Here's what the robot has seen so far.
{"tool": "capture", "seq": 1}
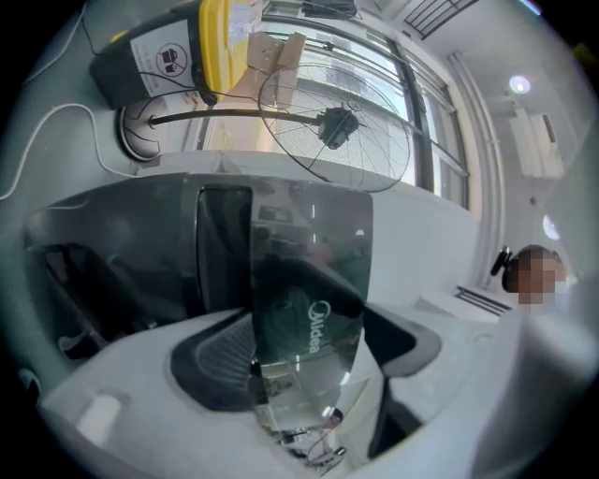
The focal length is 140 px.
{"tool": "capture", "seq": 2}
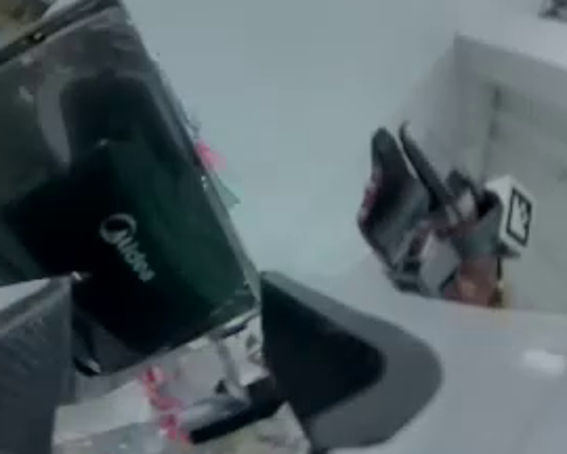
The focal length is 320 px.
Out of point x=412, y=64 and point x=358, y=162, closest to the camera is point x=412, y=64.
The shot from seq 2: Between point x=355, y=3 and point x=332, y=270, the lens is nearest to point x=355, y=3.
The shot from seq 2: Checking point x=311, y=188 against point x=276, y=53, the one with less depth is point x=276, y=53.
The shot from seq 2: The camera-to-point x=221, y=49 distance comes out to 0.950m.
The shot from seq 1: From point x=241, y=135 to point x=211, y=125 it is 0.279m.
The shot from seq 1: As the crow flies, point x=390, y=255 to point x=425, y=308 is 0.897m.
